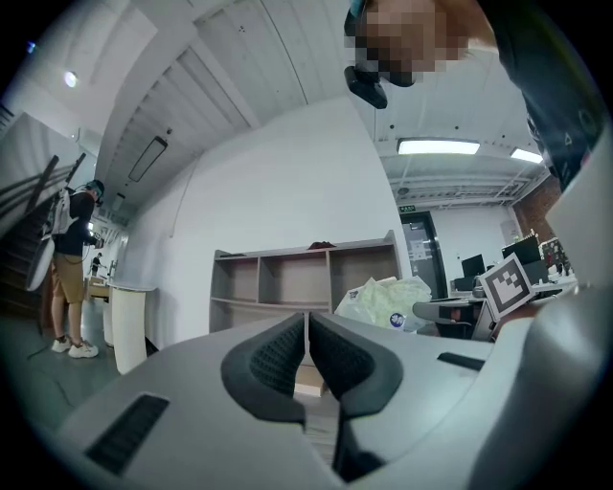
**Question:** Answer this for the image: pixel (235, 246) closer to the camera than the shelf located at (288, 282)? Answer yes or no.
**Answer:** No.

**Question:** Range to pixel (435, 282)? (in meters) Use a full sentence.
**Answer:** From the lens, pixel (435, 282) is about 2.659 m away.

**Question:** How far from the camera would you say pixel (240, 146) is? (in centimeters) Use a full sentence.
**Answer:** Pixel (240, 146) has a depth from the camera of 138.0 cm.

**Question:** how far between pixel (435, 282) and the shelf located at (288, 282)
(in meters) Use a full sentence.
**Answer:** Pixel (435, 282) and the shelf located at (288, 282) sit about 3.742 m from each other.

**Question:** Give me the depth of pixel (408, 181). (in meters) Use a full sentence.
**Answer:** Along the camera's viewing axis, pixel (408, 181) is 2.416 m out.

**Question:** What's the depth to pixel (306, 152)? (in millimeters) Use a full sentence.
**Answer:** The range from the camera to pixel (306, 152) is 1012 mm.

